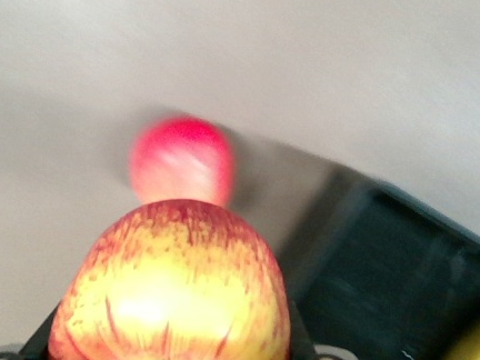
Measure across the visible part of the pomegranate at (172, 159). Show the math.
Real span ≈ 7.5 cm
Edges: (129, 158), (233, 162)
Apparent span = √((233 - 129)² + (162 - 158)²) = 104 px
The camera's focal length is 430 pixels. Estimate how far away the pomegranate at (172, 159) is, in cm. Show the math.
Distance from the camera = focal length · real span / apparent span = 430 · 7.5 / 104 = 31.0 cm
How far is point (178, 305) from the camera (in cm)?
10.5
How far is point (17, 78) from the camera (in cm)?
36.1
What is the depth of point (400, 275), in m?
0.366
